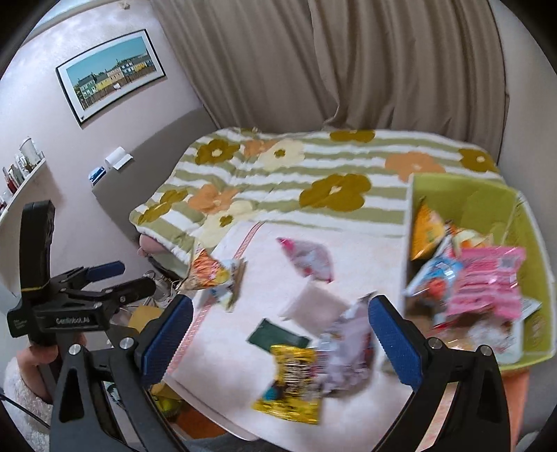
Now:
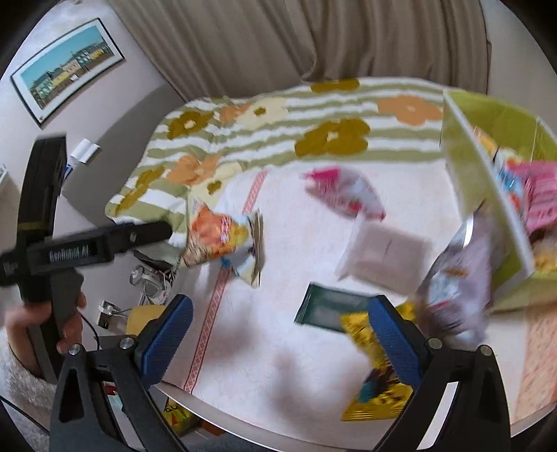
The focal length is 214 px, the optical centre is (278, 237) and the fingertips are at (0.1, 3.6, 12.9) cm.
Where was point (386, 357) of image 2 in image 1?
[285, 375]
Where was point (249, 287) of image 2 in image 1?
[224, 311]
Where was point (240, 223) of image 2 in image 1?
[226, 267]
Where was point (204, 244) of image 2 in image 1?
[198, 278]
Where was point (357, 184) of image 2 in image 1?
[310, 255]
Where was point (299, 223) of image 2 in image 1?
[270, 273]
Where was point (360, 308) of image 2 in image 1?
[288, 343]
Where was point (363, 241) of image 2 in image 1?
[303, 298]
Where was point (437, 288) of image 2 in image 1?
[321, 341]
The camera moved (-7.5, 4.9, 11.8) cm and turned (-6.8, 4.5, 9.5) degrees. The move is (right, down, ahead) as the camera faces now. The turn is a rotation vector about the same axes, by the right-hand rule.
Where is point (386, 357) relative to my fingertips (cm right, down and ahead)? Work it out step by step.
Match in image 1: (285, 375)
Lens distortion: too large to triangulate
Estimated depth ≈ 15.2 cm
Right of the camera ≈ 9.7 cm
Down from the camera ≈ 10.7 cm
From the fingertips = (right, down, depth) - fingertips = (9.7, 10.7, 15.2) - (0.1, 3.6, 12.9) = (9.6, 7.1, 2.3) cm
Between the fingers? no
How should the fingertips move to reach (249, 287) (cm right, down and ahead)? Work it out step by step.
Match in image 1: (224, 311)
Lens distortion: too large to triangulate
Estimated depth ≈ 28.9 cm
Right of the camera = (x - centre x) · depth / focal length = (249 - 278) · 28.9 / 214 = -3.9 cm
Down from the camera = (y - centre y) · depth / focal length = (287 - 237) · 28.9 / 214 = 6.8 cm
From the fingertips = (right, down, depth) - fingertips = (-3.9, 6.8, 28.9) - (0.1, 3.6, 12.9) = (-4.0, 3.2, 16.0) cm
Between the fingers? no
